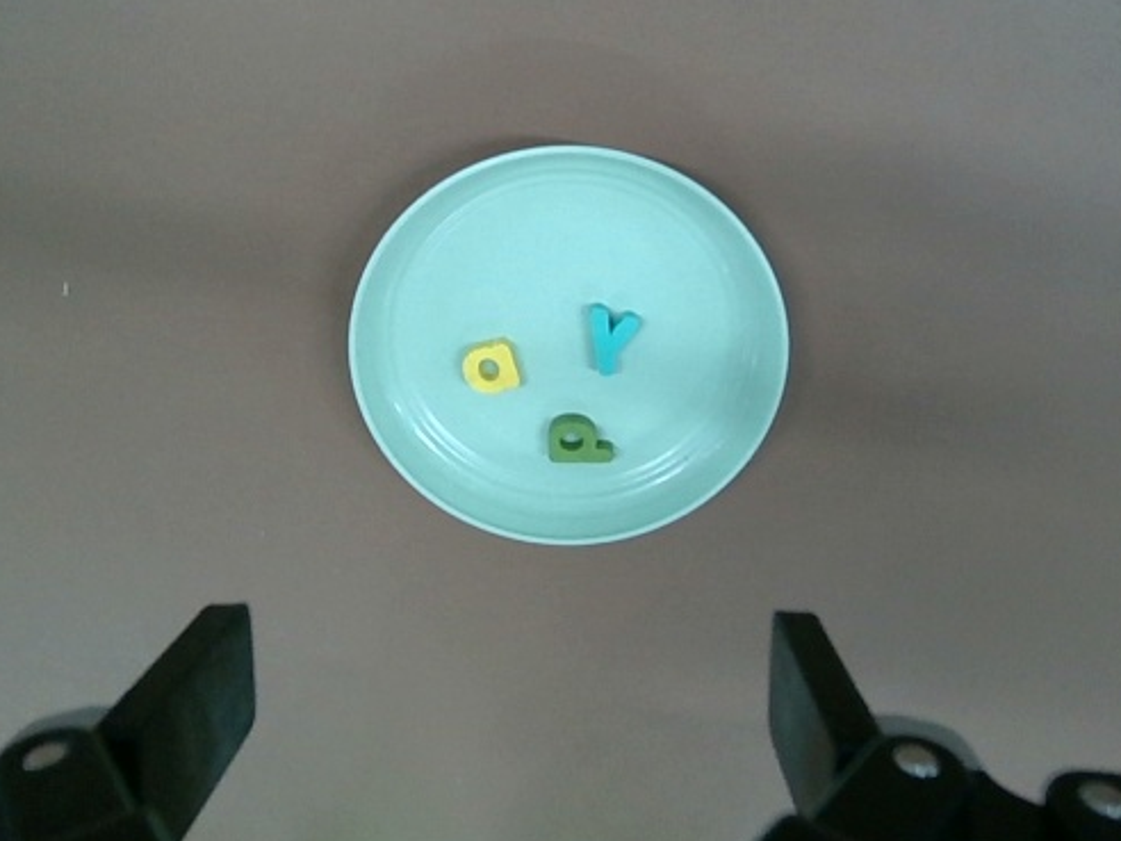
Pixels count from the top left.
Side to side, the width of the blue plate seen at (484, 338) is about 19.7 cm.
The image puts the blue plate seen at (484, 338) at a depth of 41.5 cm.
